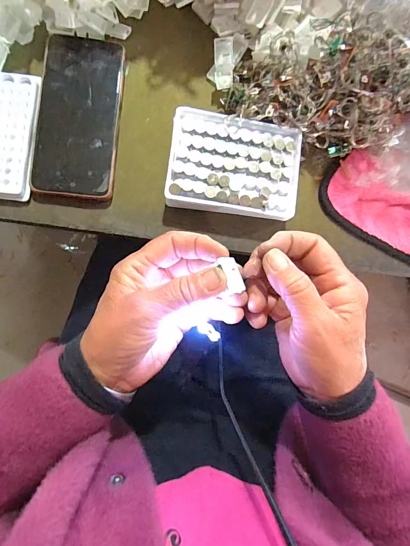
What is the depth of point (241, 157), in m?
0.321
